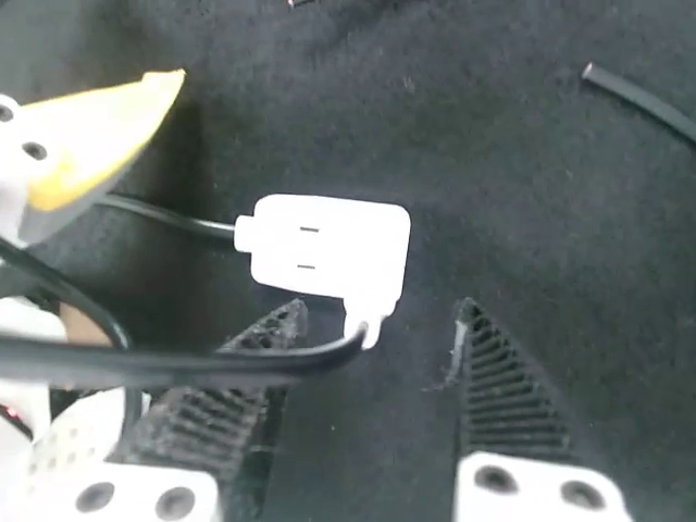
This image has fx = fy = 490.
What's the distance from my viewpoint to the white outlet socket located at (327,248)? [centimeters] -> 15.4 cm
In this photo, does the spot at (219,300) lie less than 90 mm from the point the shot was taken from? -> no
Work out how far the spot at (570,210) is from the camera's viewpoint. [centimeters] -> 16.1 cm
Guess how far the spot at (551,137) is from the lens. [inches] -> 6.2 in
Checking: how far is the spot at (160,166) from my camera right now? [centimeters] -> 17.4 cm
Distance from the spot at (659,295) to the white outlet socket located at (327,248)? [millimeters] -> 110 mm
